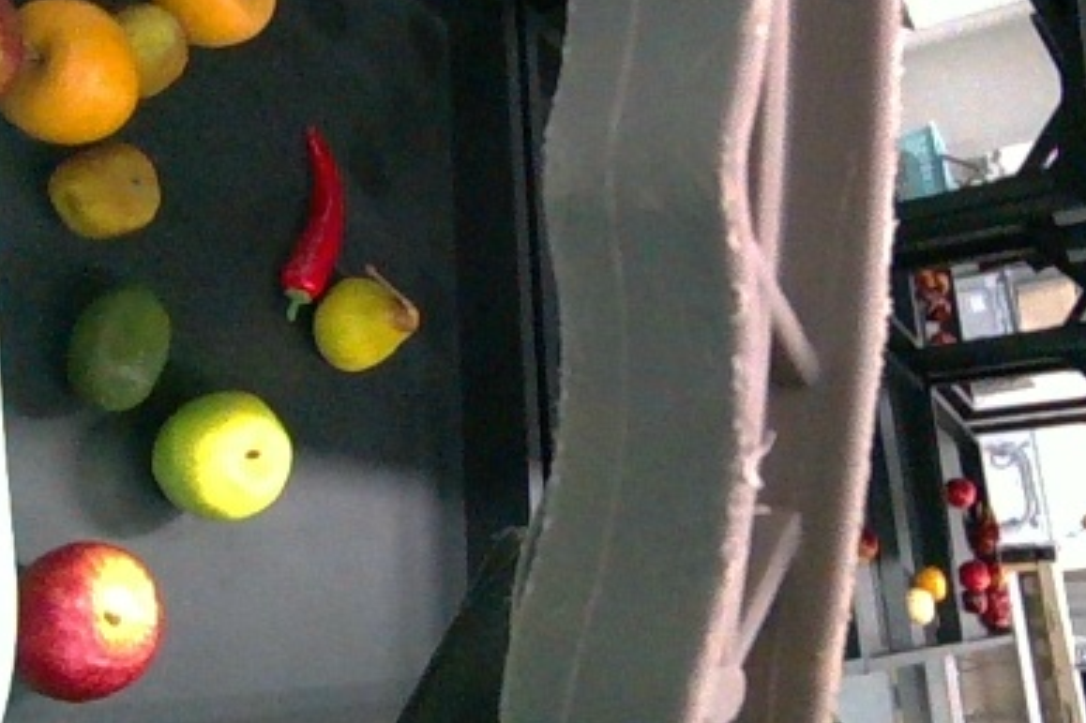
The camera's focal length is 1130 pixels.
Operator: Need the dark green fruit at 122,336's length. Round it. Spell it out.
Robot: seven centimetres
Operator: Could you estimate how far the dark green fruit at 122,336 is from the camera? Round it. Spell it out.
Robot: sixty-two centimetres
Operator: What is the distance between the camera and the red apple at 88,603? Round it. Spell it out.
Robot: fifty-six centimetres
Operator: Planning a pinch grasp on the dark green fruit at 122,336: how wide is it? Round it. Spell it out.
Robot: five centimetres
